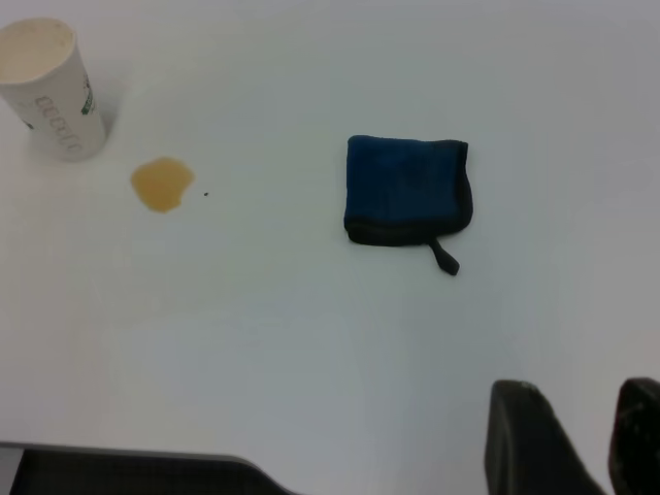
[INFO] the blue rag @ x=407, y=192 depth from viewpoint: 0.57 meters.
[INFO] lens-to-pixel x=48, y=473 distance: 0.47 meters.
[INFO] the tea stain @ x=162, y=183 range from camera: 0.61 meters.
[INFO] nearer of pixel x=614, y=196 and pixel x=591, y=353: Pixel x=591, y=353.
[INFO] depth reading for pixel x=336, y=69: 0.69 meters.
